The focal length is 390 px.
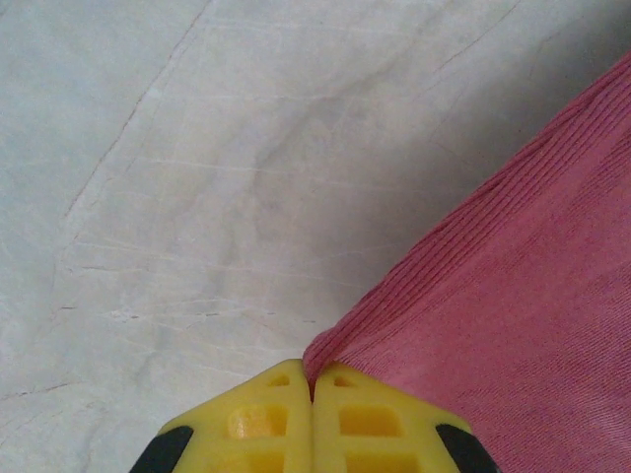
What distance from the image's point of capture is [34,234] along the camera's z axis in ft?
0.477

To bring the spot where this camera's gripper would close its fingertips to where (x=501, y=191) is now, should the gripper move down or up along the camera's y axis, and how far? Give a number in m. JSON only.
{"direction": "up", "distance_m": 0.046}

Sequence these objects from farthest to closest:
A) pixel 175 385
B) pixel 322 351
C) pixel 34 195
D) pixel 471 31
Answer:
pixel 175 385, pixel 34 195, pixel 471 31, pixel 322 351

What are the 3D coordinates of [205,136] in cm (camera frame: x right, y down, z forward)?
(-3.5, -3.4, 13.1)

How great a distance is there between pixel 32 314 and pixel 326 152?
0.453ft

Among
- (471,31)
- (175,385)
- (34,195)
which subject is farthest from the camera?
(175,385)

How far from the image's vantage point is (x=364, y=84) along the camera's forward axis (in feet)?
0.403

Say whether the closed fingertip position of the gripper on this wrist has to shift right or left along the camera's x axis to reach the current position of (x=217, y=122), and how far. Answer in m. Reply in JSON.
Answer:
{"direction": "left", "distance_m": 0.032}

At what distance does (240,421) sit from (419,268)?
5.3 cm

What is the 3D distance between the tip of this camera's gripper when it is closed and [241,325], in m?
0.070

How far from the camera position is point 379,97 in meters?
0.124

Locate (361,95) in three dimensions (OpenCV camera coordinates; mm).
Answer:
(17, -46, 124)

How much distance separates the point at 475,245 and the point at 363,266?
0.177 feet

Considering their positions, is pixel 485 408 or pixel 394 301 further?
pixel 485 408

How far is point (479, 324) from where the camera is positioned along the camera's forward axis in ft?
0.426

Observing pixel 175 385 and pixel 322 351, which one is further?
pixel 175 385

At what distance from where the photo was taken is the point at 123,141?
13.2cm

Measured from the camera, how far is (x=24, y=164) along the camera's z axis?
0.136 meters

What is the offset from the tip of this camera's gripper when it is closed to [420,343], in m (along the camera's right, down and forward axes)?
(0.036, 0.000, 0.037)

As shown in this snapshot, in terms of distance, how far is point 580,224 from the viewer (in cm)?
11.7

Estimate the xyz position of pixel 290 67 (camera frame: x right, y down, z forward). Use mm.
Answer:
(-6, -54, 122)

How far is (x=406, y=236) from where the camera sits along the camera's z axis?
0.461 ft

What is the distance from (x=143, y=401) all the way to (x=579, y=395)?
17.9cm

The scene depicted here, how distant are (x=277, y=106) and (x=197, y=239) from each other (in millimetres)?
56

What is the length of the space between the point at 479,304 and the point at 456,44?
0.082m

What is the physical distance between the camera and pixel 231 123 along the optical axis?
0.129 m

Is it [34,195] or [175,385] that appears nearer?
[34,195]
